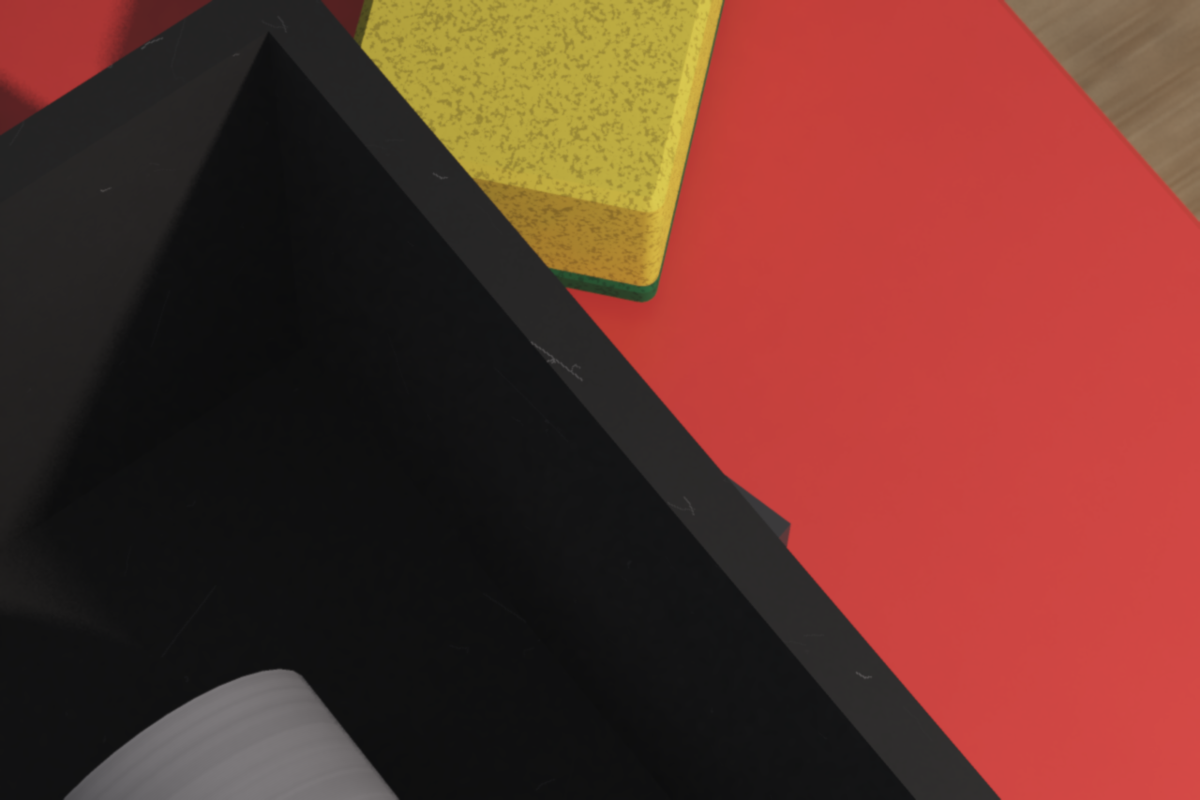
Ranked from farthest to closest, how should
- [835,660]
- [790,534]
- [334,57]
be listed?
[790,534], [334,57], [835,660]

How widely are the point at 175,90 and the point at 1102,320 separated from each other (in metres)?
0.204

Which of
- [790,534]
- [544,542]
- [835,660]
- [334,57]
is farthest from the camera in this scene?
[790,534]

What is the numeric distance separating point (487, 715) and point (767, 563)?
0.126 meters

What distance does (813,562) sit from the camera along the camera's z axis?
28.16 inches

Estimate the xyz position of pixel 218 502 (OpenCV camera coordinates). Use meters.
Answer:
(-0.069, 0.019, 0.714)

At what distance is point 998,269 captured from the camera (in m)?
0.741

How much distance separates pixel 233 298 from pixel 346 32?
0.084 meters

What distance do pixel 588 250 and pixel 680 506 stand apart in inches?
5.48

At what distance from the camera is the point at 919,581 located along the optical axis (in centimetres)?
71.4

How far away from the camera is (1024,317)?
0.737 meters

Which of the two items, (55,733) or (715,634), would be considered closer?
(715,634)

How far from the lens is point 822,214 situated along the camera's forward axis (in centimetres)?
74.5

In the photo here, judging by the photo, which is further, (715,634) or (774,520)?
(774,520)

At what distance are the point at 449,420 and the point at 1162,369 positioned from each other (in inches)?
5.75

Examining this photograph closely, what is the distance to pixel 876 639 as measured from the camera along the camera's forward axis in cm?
70.9

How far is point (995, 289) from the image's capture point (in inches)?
29.11

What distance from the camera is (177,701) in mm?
698

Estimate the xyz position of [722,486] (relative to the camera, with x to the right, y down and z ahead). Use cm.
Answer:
(1.8, 1.3, 59.0)

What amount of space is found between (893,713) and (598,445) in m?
0.064

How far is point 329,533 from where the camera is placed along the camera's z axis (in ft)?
2.337

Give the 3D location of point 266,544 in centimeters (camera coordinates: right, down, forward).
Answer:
(-6.0, 2.6, 71.1)
